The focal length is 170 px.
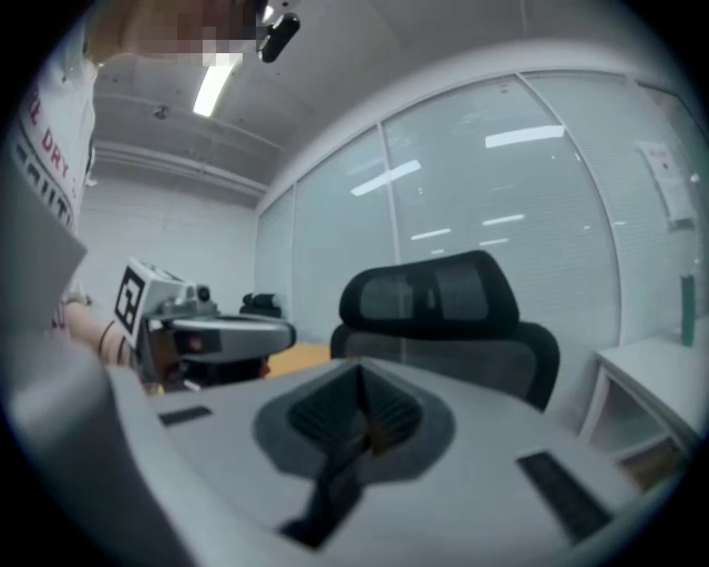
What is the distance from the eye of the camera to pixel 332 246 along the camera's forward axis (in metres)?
1.181

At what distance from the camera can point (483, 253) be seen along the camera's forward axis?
0.240 m

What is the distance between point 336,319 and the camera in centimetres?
111.7

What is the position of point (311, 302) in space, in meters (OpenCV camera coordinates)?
(-0.363, 0.187, 1.291)

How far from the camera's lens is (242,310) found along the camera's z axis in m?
1.996

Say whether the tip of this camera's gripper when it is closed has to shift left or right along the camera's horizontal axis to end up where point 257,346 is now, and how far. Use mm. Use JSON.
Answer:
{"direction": "left", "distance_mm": 67}

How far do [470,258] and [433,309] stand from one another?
4.71 inches

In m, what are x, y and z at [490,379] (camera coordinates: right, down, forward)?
(0.240, 0.181, 0.229)

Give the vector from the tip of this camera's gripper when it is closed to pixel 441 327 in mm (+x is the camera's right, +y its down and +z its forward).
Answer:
(168, 39, 189)

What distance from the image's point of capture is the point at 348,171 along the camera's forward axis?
45.07 inches

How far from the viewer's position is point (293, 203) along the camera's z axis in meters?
1.605

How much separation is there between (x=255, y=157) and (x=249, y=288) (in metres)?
2.183

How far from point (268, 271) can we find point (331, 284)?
44.02 inches

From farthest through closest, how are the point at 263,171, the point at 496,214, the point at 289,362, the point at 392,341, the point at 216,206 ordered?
1. the point at 263,171
2. the point at 216,206
3. the point at 289,362
4. the point at 496,214
5. the point at 392,341

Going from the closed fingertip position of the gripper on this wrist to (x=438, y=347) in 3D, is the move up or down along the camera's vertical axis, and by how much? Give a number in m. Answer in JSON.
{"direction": "down", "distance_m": 0.085}

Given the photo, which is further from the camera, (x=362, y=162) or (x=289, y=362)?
(x=362, y=162)

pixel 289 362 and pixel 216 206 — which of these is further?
pixel 216 206

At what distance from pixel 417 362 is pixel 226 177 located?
2720 millimetres

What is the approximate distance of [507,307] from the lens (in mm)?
186

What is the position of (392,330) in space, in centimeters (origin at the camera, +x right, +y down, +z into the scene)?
(7.8, 11.5, 36.0)

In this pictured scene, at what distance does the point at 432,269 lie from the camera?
33.8cm

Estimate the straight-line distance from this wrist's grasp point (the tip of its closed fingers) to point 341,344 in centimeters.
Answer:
38.3

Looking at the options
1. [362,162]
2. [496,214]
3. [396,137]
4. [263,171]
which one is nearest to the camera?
[496,214]

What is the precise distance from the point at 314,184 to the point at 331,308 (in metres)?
1.135

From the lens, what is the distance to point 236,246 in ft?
6.860

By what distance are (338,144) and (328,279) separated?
1168 millimetres
